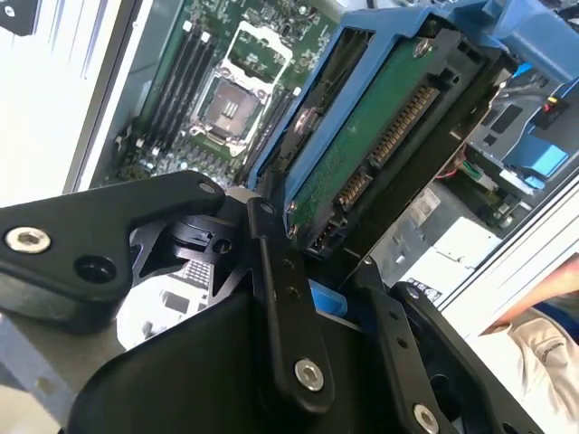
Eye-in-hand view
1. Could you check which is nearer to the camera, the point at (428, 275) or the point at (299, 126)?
the point at (299, 126)
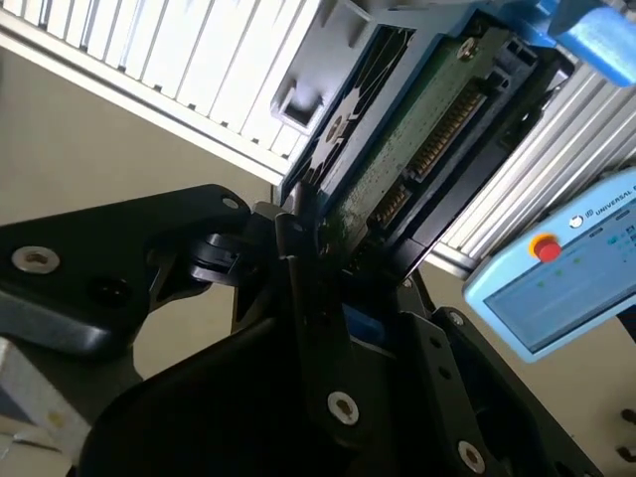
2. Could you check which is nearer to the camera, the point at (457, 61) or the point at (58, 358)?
the point at (58, 358)
